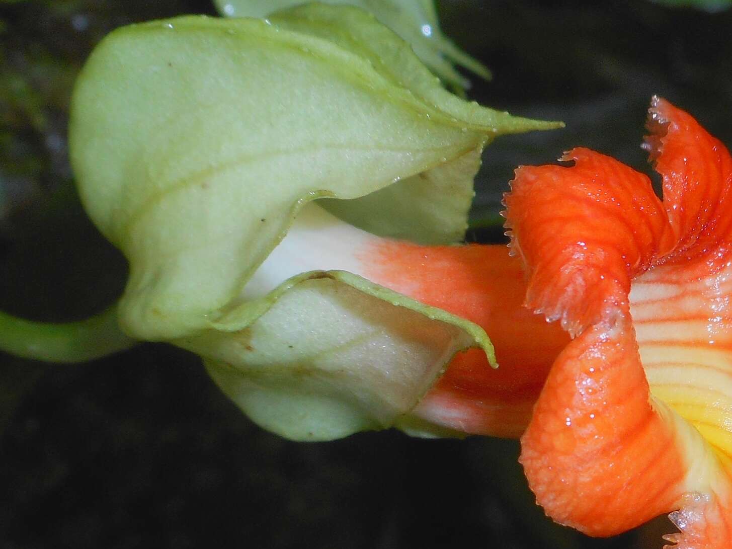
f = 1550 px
width of the pale green bract near (242, 186) in scene ... 3 centimetres
the pale green bract near (242, 186) to the orange flower tube near (648, 388) dist ... 3 centimetres
